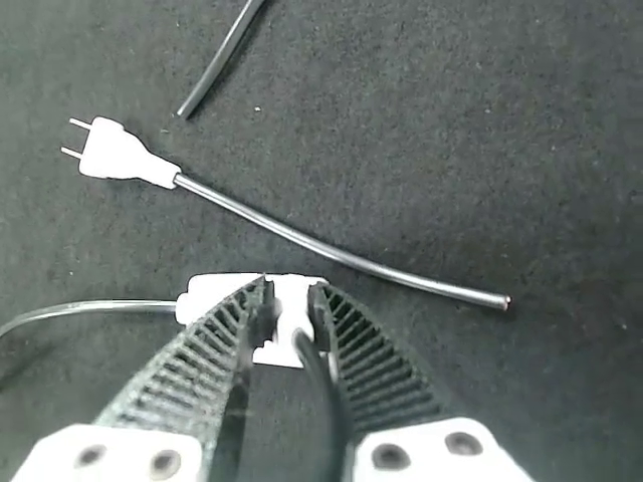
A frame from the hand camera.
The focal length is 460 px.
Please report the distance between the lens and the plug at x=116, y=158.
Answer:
7.1 in
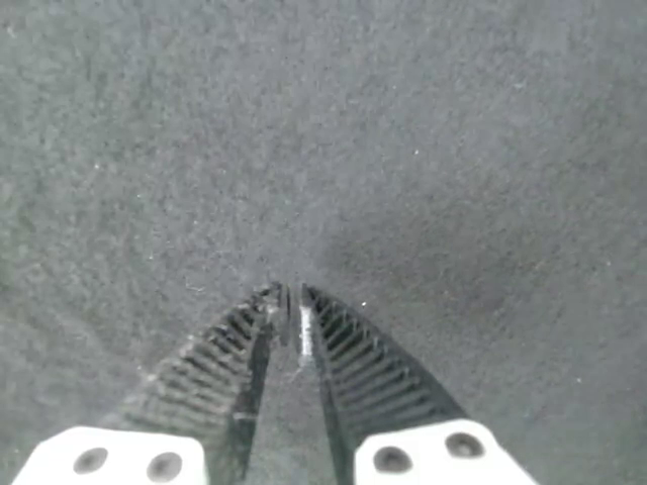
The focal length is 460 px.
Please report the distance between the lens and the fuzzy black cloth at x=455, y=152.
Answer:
4.9 in
